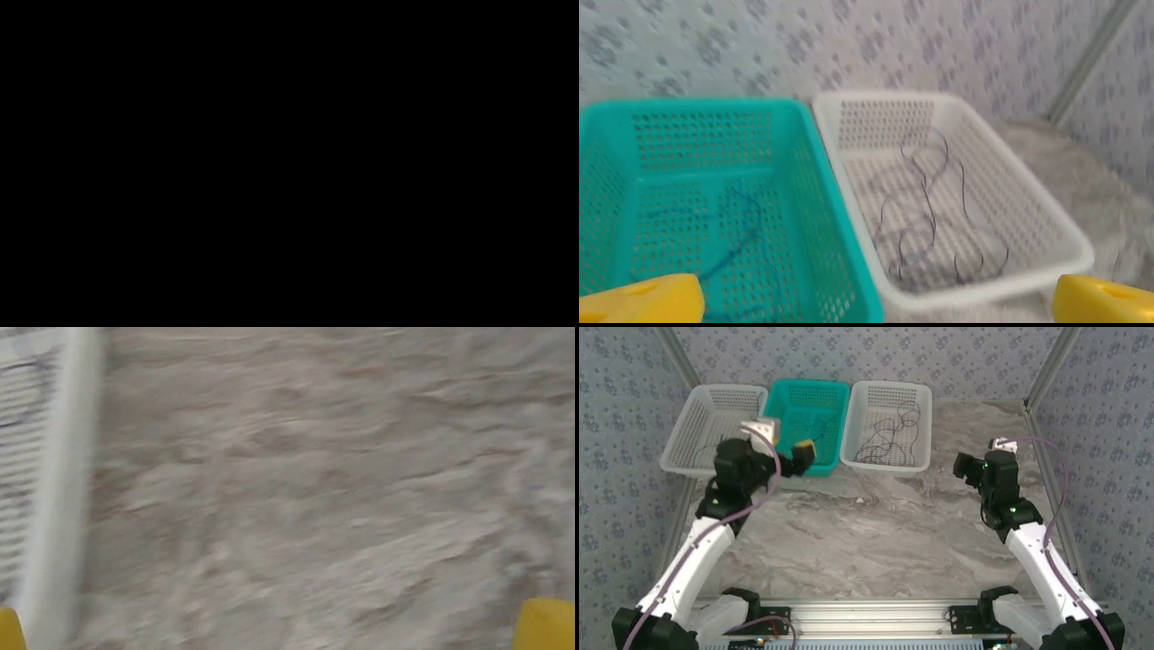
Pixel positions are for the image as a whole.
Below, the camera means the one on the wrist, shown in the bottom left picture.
- Which side of the fingers is the white basket located at (57, 443) on, and how far over? Measure in inches. Count left as positive.
= 4.1
- How far forward must the end effector still travel before its fingertips draw even with the white basket located at (57, 443)? Measure in inches.
= 6.8
